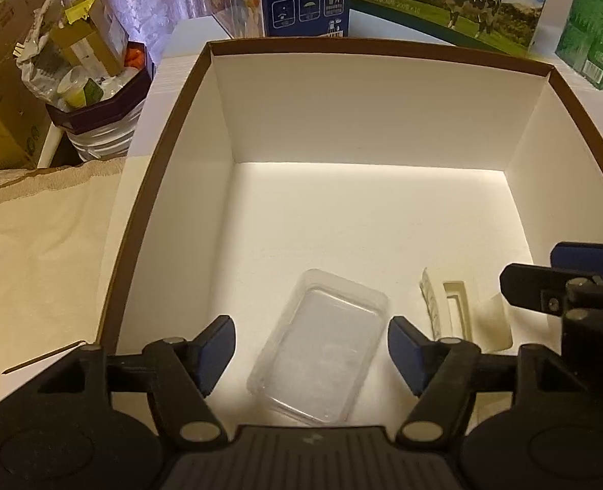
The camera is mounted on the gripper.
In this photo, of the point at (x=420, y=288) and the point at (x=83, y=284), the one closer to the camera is the point at (x=420, y=288).
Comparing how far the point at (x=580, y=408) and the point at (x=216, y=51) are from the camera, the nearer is the point at (x=580, y=408).
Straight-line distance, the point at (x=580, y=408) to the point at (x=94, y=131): 38.0in.
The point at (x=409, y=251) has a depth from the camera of 10.4in.
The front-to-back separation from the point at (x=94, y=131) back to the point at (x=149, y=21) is 14.1in.
